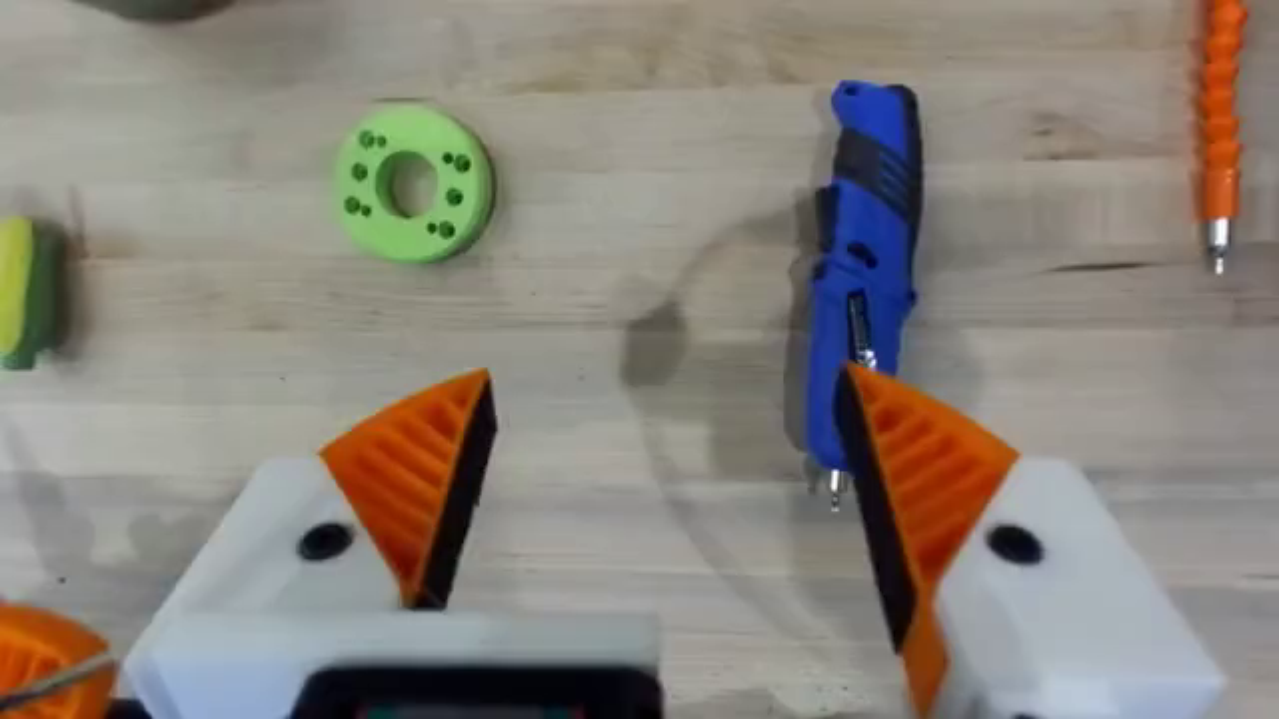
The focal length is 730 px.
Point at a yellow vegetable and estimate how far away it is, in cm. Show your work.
Position in the image: (16, 294)
Edge pixels: (33, 218), (33, 366)
Size in the image = 366 − 218 = 148 px
Actual size ≈ 9.0 cm
Distance = focal length × actual size ÷ size in the image = 730 × 9.0 ÷ 148 = 44.4 cm
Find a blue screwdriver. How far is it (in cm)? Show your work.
Position in the image: (868, 238)
Edge pixels: (810, 291), (914, 300)
Size in the image = √((914 − 810)² + (300 − 291)²) = 104 px
Actual size ≈ 5.3 cm
Distance = focal length × actual size ÷ size in the image = 730 × 5.3 ÷ 104 = 37.2 cm
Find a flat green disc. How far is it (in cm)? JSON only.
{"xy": [416, 184], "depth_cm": 43.0}
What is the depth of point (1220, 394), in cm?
39.7
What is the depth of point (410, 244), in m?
0.416
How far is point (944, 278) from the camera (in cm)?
40.7
